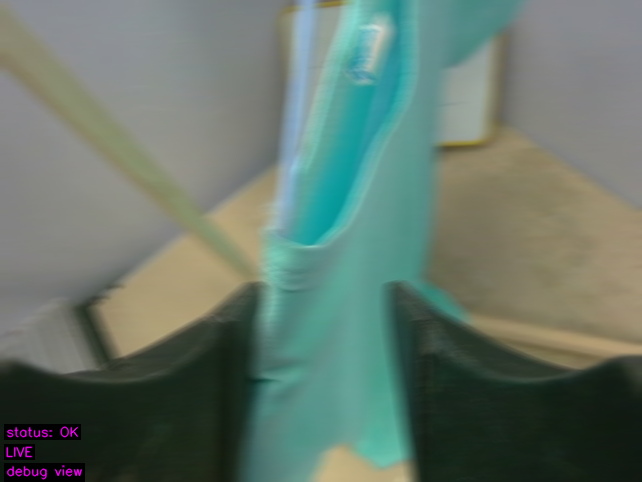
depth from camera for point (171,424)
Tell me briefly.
The estimated depth of point (171,424) from the camera is 0.065 m.

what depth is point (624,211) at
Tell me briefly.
Point (624,211) appears at a camera distance of 0.542 m.

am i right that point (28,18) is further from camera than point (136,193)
no

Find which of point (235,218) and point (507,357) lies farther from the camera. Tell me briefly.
Measured from the camera, the farther of point (235,218) and point (507,357) is point (235,218).

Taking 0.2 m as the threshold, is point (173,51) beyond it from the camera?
yes

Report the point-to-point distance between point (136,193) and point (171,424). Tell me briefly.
Point (171,424) lies at a distance from point (136,193) of about 0.599 m.

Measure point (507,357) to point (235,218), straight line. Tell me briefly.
Point (507,357) and point (235,218) are 0.617 m apart.

